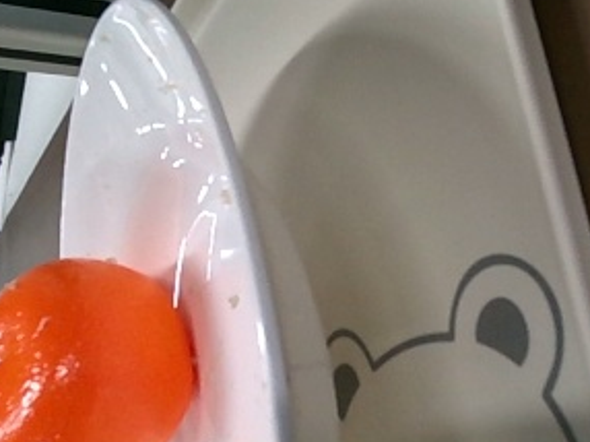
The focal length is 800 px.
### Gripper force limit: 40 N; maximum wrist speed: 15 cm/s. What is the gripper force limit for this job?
40 N

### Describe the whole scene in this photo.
A glossy white dish with a few small specks on it is seen at a steep angle on the left, with a shiny, rounded orange object in front of it. Behind the dish is a pale tray-like surface with a raised edge and a dark grey cartoon outline printed on it. The dish casts a soft shadow on that surface.

### what is distance between pixel (5, 58) and the tray at (409, 44)
25.8 cm

### Tell which is farther away: the plate at (149, 149) or the tray at (409, 44).
The plate

### Distance between the orange at (79, 379) and the plate at (149, 149) please
7.2 cm

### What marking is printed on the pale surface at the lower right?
A grey cartoon outline with eyes

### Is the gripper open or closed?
It can't be determined, because no gripper jaws are clearly visible in the photo.

### Tell me the distance from the viewpoint to the orange at (79, 379).
23.8 cm

